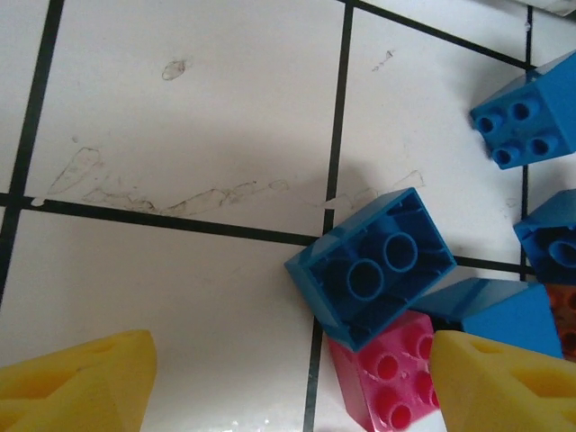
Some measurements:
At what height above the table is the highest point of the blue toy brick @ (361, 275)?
23 mm

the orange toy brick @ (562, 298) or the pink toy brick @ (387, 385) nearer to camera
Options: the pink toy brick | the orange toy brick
the pink toy brick

